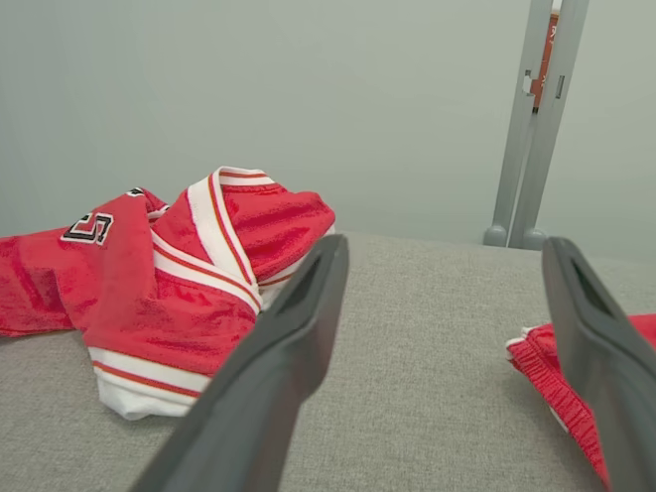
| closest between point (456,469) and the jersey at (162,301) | Point (456,469). |
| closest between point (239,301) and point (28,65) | Point (239,301). |
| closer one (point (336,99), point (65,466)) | Point (65,466). |
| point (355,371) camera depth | 32 cm. |
